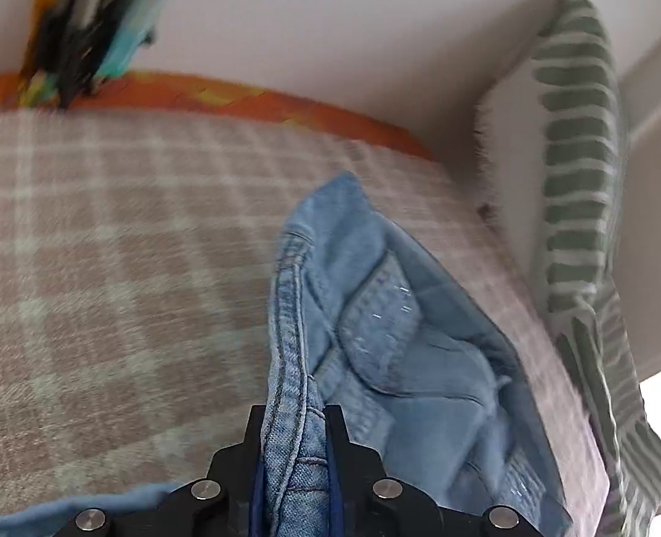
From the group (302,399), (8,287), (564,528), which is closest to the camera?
(302,399)

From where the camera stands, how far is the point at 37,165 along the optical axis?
18.2 centimetres

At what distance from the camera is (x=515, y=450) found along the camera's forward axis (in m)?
0.247

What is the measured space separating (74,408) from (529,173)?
24.08 inches

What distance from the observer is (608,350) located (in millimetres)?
716

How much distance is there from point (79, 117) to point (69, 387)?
0.201 meters

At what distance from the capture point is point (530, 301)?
490mm

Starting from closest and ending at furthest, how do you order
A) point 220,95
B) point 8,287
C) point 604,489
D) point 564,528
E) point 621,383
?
point 8,287, point 564,528, point 220,95, point 604,489, point 621,383

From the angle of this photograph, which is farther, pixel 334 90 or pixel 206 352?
pixel 334 90

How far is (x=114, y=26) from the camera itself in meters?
0.205

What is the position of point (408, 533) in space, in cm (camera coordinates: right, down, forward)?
(1.6, 5.0, 5.9)

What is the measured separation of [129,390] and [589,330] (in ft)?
1.929

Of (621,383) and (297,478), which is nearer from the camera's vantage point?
(297,478)

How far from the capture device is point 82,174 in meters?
0.199

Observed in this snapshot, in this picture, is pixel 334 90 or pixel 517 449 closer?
pixel 517 449

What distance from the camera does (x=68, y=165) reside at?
19.6cm

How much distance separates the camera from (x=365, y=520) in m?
0.066

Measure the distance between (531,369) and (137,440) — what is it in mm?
405

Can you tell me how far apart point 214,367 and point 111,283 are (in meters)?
0.071

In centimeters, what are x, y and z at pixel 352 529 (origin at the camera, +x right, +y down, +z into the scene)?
(0.5, 5.2, 6.3)

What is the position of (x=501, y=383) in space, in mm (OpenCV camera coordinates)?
(137, 86, 271)

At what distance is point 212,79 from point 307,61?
137mm

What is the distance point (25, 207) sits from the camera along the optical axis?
6.47 inches
